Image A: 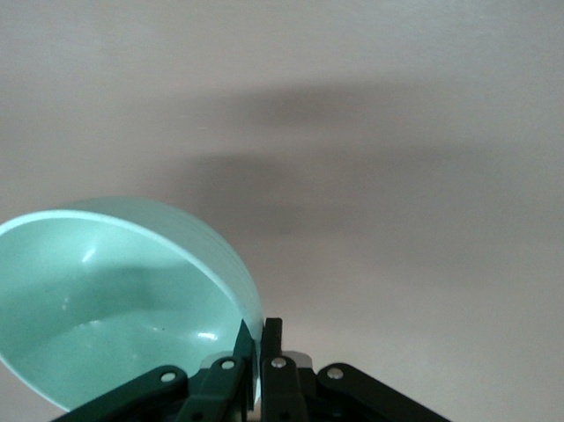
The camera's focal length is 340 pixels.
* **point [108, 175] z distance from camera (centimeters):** 32.6
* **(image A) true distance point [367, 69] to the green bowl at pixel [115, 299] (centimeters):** 22.6
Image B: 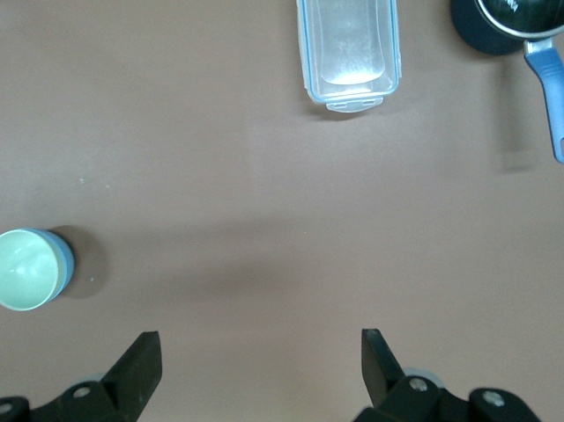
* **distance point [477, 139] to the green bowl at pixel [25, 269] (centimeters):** 81.9
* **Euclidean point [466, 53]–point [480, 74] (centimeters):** 4.1
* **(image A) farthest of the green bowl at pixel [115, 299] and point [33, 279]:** green bowl at pixel [115, 299]
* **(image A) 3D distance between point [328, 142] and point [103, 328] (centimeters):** 20.1
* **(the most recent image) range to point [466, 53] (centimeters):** 55.0
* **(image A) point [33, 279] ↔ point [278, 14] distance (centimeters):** 22.5
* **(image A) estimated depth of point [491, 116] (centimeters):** 24.5
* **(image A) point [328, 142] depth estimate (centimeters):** 27.5
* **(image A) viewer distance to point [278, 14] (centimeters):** 24.4
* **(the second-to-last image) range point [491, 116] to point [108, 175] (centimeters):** 33.1
